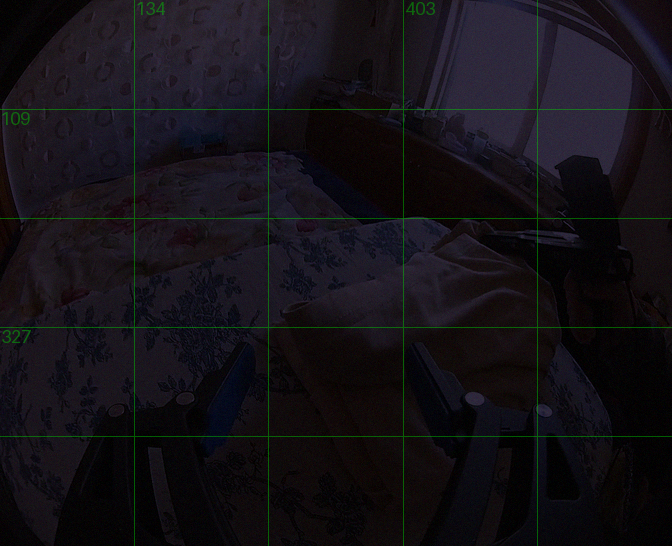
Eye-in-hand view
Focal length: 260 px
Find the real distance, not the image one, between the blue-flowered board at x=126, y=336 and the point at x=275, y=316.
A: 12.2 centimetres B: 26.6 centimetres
A: 12.2 centimetres
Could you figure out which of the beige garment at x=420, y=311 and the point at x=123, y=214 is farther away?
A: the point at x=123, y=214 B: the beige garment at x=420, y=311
A: the point at x=123, y=214
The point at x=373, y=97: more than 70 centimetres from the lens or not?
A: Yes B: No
A: Yes
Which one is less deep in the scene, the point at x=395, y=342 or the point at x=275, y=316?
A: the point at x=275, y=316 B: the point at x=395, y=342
B: the point at x=395, y=342
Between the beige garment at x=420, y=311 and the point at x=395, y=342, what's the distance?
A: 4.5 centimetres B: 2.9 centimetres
B: 2.9 centimetres
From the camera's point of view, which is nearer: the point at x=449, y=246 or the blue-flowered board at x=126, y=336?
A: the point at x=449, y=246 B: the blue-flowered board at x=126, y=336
B: the blue-flowered board at x=126, y=336
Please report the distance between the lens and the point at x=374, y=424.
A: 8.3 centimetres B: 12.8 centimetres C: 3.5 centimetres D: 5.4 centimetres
B: 12.8 centimetres
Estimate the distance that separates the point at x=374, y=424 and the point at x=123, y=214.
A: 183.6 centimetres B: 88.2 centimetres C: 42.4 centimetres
B: 88.2 centimetres
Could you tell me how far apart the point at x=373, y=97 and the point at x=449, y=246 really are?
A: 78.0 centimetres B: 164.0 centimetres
B: 164.0 centimetres
